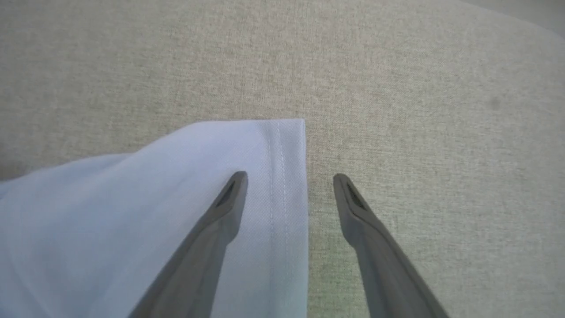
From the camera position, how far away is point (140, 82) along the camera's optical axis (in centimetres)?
12.1

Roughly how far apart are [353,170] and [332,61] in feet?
0.234

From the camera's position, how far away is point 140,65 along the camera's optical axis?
0.123 meters

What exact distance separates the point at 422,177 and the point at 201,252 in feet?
0.411

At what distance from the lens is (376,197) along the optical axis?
0.121 meters

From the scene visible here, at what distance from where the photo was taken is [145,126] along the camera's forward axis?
115 mm

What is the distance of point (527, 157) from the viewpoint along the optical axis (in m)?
0.145

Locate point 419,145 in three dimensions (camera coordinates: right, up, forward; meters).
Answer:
(0.083, 0.008, 0.132)

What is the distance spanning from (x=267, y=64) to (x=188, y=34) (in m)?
0.052

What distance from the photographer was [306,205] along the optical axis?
0.115 metres

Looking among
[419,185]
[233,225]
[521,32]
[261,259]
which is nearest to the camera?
[233,225]

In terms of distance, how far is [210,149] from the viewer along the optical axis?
0.115 meters

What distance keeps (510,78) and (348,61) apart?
13.3 centimetres

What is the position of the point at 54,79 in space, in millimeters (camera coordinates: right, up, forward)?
(-128, 44, 115)

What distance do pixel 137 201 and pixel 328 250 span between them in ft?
0.318

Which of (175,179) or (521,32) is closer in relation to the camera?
(175,179)

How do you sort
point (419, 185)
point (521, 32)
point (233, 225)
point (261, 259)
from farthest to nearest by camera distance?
point (521, 32) > point (419, 185) > point (261, 259) > point (233, 225)

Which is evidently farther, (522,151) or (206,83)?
(522,151)

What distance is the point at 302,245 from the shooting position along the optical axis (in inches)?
4.34

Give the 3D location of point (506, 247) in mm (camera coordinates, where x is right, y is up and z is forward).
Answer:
(137, -55, 128)

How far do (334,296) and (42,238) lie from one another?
140mm

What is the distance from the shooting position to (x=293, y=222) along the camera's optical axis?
0.112m
